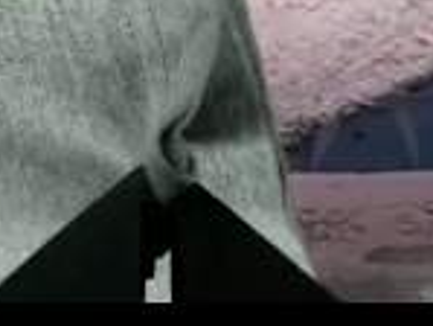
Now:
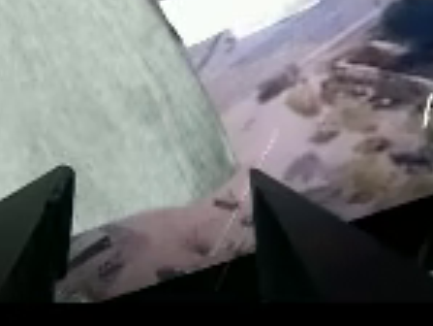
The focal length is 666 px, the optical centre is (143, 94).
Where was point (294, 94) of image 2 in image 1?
out of view
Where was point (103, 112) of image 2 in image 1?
out of view
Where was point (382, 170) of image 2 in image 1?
out of view
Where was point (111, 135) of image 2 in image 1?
out of view
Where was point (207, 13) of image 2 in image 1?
out of view
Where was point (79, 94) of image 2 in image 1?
out of view
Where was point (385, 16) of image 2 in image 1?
out of view
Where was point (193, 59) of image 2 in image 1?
out of view
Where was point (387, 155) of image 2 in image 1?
out of view
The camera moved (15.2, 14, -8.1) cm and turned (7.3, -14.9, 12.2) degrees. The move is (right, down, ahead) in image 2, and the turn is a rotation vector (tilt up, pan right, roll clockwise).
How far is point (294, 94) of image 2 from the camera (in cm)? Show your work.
Match in image 1: out of view, so can't triangulate
Depth ≈ 27.4 cm
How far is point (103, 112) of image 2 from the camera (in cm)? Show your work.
Match in image 1: out of view, so can't triangulate
Depth ≈ 29.3 cm
